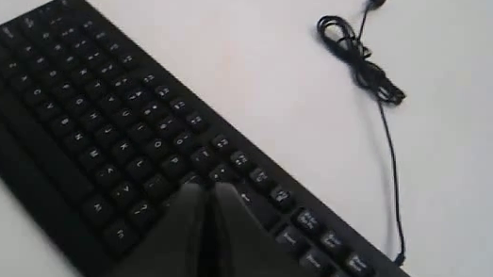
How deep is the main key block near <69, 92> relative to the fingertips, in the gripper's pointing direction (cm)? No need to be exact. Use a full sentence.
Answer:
Along where the gripper points, the separation between its tips and the main key block near <69, 92> is 24 cm.
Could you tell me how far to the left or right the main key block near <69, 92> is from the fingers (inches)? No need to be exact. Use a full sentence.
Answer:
Lining my fingers up with the main key block near <69, 92> takes a sideways move of 4 in left.
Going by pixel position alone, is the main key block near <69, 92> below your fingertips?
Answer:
No.
